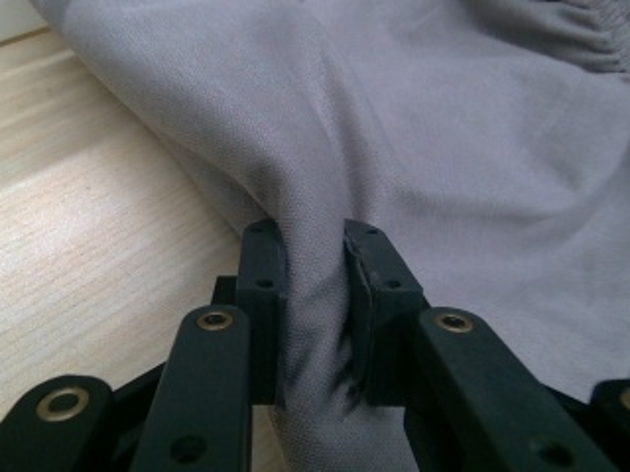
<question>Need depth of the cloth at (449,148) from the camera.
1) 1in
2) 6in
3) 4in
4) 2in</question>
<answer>2) 6in</answer>
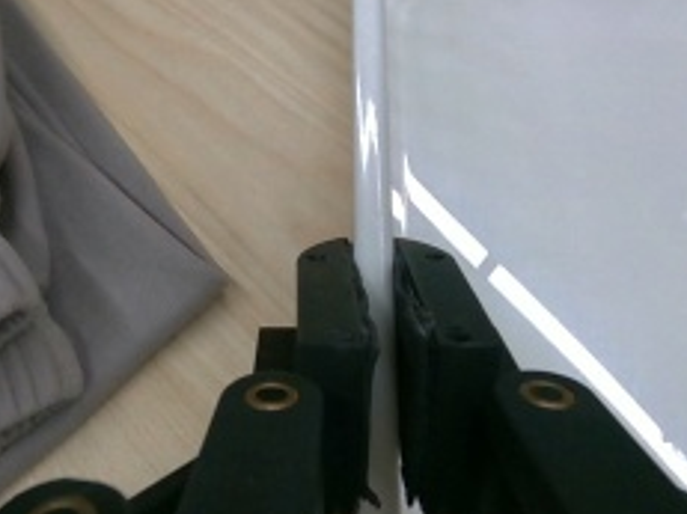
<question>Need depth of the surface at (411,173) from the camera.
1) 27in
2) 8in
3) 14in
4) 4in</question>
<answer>2) 8in</answer>
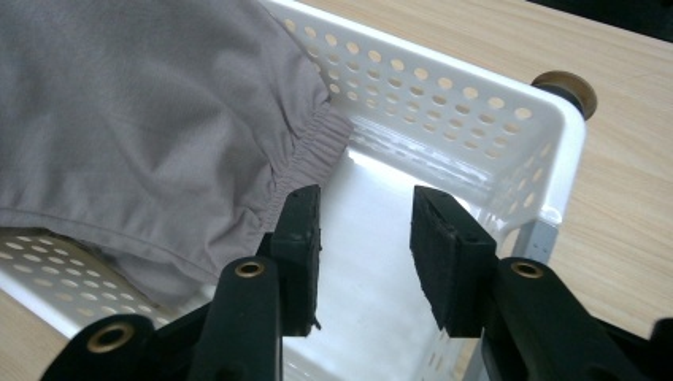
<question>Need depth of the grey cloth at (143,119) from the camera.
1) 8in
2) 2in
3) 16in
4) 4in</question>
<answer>1) 8in</answer>
